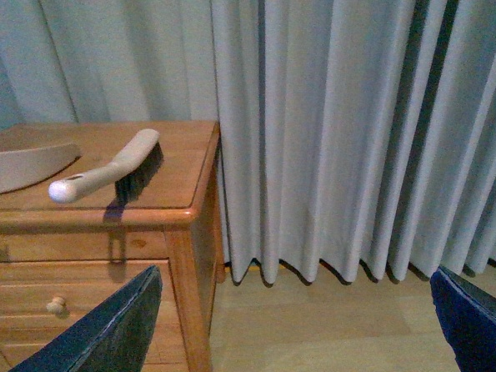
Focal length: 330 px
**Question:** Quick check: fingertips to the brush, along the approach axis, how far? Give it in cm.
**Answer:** approximately 34.9 cm

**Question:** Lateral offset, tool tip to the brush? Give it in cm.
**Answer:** 19.3 cm left

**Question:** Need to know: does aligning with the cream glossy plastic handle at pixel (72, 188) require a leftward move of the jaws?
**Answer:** yes

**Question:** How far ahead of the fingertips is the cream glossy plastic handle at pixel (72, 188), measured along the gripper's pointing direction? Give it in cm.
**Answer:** approximately 23.0 cm

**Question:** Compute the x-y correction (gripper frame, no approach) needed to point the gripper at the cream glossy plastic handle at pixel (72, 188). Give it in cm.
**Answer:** 21.1 cm left, 8.8 cm down

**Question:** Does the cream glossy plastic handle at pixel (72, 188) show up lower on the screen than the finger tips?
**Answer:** no

